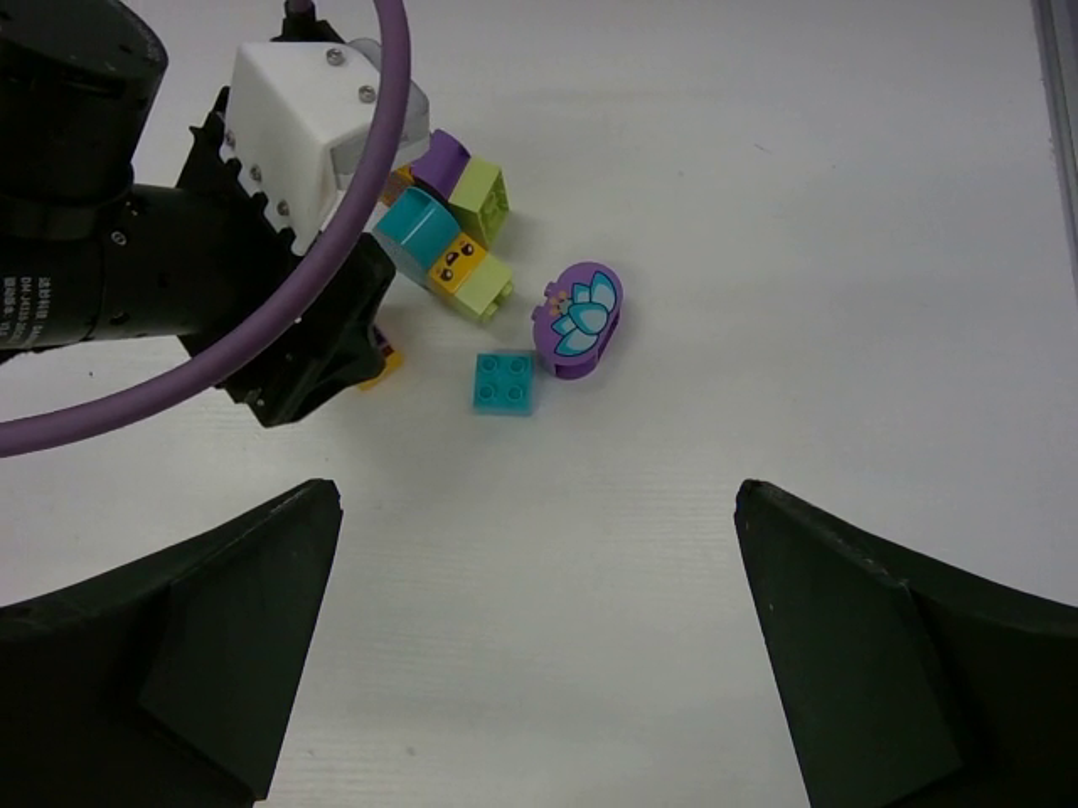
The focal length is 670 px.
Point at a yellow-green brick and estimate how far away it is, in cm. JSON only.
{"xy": [480, 201], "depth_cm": 36.9}
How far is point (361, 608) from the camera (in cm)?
36.6
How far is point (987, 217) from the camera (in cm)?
39.6
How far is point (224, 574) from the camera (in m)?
0.098
